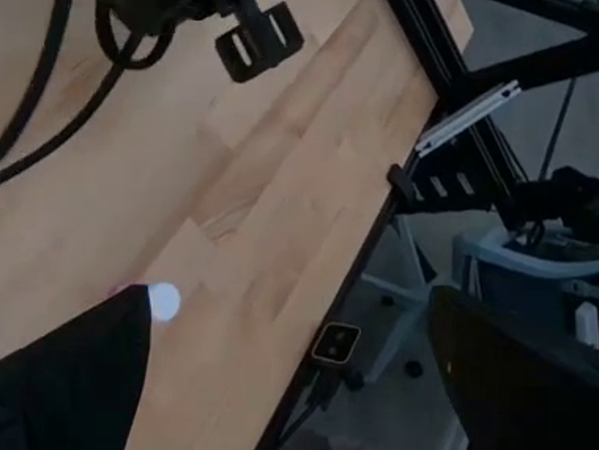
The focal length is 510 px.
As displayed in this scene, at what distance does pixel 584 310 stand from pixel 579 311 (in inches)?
0.42

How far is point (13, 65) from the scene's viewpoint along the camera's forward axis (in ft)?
1.108

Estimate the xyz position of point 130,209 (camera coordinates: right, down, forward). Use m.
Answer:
(-0.136, -0.013, 0.398)

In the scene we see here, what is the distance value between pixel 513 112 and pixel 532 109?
11.52 inches

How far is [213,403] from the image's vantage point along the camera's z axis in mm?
445

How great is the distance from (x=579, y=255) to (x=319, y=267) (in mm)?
1116

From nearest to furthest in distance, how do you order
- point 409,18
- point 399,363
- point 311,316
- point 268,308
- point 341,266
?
point 268,308 → point 311,316 → point 341,266 → point 409,18 → point 399,363

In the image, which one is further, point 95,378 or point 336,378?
point 336,378

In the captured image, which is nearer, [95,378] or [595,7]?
[95,378]

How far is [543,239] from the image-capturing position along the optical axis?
36.64 inches

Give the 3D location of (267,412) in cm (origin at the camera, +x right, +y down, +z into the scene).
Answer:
(-3.2, 18.0, 48.9)

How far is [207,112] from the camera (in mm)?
460

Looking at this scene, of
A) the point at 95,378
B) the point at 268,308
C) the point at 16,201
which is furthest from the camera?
the point at 268,308

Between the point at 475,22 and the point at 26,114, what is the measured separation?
296.6 cm

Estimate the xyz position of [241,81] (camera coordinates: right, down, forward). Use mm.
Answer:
(-38, -94, 330)

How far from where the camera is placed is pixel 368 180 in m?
0.630

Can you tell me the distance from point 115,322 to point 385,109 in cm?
62.4

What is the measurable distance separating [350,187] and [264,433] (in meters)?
0.286

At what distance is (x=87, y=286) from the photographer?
36.8 cm

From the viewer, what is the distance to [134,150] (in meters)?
0.404

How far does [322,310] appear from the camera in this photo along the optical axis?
1.820 ft

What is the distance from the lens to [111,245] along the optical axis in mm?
384

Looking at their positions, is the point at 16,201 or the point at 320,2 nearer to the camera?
the point at 16,201
